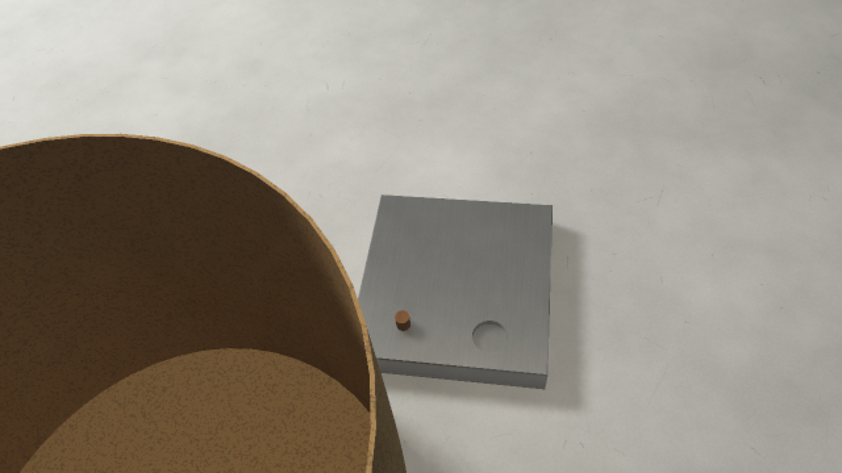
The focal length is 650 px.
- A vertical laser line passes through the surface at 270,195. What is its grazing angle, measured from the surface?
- 1 deg
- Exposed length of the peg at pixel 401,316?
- 7 mm
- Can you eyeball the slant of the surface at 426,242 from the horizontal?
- 0 deg
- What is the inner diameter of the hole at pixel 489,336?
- 15 mm
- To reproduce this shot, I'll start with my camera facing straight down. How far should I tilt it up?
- 36 deg
